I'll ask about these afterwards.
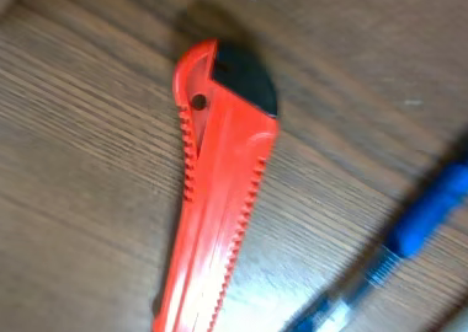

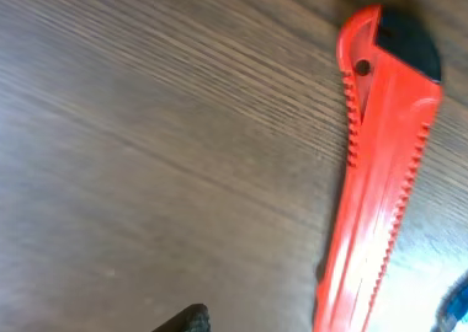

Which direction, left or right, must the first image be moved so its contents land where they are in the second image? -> right
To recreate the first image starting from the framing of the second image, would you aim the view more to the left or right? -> right
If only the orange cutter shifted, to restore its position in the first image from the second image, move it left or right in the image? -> left
